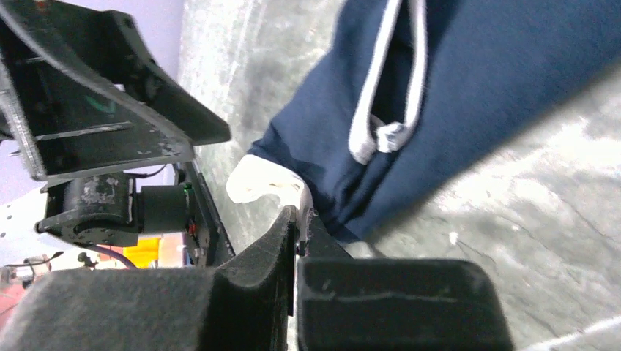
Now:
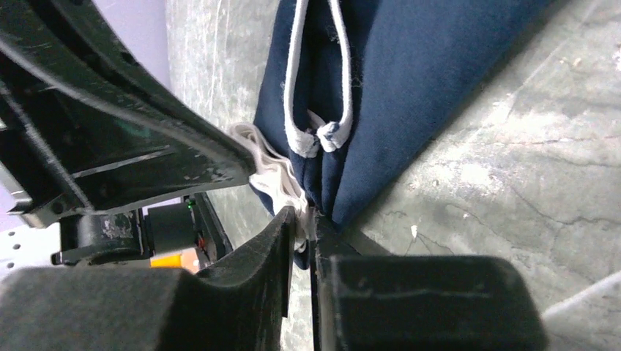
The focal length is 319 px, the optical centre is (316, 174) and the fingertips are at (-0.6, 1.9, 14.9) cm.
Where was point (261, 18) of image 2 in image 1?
[305, 13]
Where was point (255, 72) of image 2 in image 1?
[288, 65]
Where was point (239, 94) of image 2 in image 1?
[265, 84]
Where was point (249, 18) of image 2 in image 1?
[290, 11]
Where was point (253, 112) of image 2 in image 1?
[278, 105]
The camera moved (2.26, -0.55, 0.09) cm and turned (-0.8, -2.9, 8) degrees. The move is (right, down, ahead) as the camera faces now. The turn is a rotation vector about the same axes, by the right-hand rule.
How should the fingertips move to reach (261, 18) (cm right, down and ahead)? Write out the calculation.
In image 1: (305, 13)
Lens distortion: small
Without the rotation = (305, 13) rotated by (0.8, 2.9, -8) degrees = (298, 10)
Parallax in x = 298 - 261 = 37 px
Pixels from centre = 298 - 316 = -18 px
Depth = (focal length * move right - pixels from centre * move ahead) / parallax = (319 * 2.26 - (-18) * 0.09) / 37 = (720.94 - (-1.62)) / 37 = 722.56 / 37 = 19.5 cm
Right of the camera = (x - centre x) * depth / focal length = (261 - 316) * 19.5 / 319 = -3.4 cm
Down from the camera = (y - centre y) * depth / focal length = (18 - 174) * 19.5 / 319 = -9.5 cm
Offset = (right, down, depth) - fingertips = (-3.4, -9.5, 19.5) - (-0.6, 1.9, 14.9) = (-2.8, -11.4, 4.6) cm
Between the fingers? no
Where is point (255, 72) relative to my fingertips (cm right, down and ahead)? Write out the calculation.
In image 1: (288, 65)
Lens distortion: small
Without the rotation = (288, 65) rotated by (0.8, 2.9, -8) degrees = (289, 64)
Parallax in x = 289 - 255 = 34 px
Pixels from centre = 289 - 316 = -27 px
Depth = (focal length * move right - pixels from centre * move ahead) / parallax = (319 * 2.26 - (-27) * 0.09) / 34 = (720.94 - (-2.43)) / 34 = 723.37 / 34 = 21.3 cm
Right of the camera = (x - centre x) * depth / focal length = (255 - 316) * 21.3 / 319 = -4.1 cm
Down from the camera = (y - centre y) * depth / focal length = (72 - 174) * 21.3 / 319 = -6.8 cm
Offset = (right, down, depth) - fingertips = (-4.1, -6.8, 21.3) - (-0.6, 1.9, 14.9) = (-3.5, -8.7, 6.4) cm
Between the fingers? no
